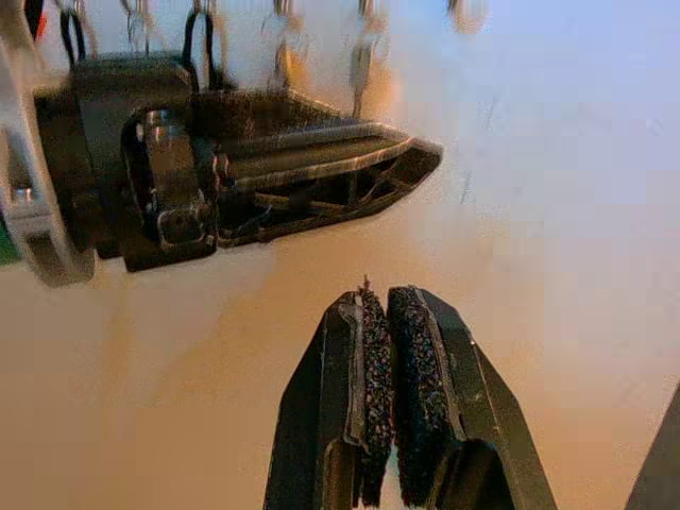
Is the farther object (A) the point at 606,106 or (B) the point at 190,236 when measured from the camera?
(A) the point at 606,106

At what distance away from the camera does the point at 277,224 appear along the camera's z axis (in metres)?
0.10

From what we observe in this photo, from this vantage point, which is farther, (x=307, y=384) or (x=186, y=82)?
(x=186, y=82)

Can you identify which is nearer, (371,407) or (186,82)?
(371,407)

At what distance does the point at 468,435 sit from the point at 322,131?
0.08m

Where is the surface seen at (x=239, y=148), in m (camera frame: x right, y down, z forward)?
(-0.022, -0.023, 0.095)

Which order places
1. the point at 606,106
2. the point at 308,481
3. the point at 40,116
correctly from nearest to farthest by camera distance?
the point at 308,481
the point at 40,116
the point at 606,106

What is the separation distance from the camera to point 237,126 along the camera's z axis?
0.418 feet

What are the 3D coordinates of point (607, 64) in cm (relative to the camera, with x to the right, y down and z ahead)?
(12.6, -8.7, 20.2)

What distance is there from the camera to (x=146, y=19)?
232 millimetres

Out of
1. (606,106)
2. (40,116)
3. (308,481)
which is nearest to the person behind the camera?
(308,481)

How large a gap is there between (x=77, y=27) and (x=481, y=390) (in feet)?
0.93

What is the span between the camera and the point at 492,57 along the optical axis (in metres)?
0.21

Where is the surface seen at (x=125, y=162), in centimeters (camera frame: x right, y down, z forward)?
(-5.1, -2.1, 10.3)

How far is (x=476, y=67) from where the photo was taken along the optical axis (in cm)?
21.1

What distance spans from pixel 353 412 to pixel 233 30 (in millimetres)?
219

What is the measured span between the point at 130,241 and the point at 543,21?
205 millimetres

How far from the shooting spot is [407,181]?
0.403 feet

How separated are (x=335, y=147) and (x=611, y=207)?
181mm

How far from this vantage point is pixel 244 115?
12.9 cm

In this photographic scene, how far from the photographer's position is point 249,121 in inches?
5.08

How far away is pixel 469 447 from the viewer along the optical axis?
0.216ft
